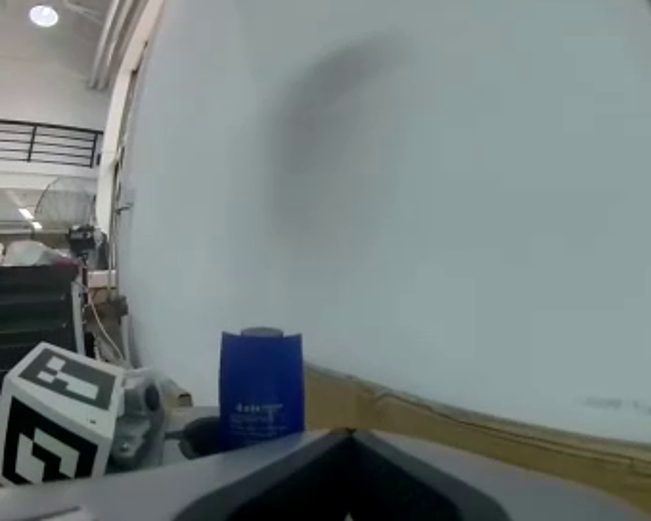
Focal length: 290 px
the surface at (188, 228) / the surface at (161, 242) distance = 26.5 cm
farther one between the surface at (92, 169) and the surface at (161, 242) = the surface at (92, 169)
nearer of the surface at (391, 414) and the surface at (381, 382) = the surface at (391, 414)
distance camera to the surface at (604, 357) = 15.8 cm
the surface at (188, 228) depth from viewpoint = 72.2 cm
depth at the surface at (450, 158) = 26.0 cm
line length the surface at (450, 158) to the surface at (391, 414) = 25.3 cm
